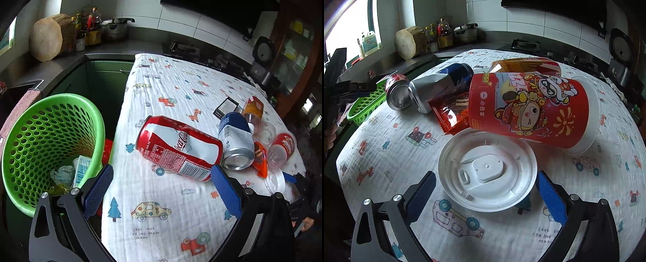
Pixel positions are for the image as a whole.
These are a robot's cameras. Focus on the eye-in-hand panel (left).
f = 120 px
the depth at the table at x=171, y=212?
Around 0.141m

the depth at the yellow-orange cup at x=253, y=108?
Around 0.263m

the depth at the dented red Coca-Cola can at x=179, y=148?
Around 0.142m

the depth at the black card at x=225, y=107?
Around 0.304m

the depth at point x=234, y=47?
Around 0.895m

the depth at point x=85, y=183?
Around 0.074m

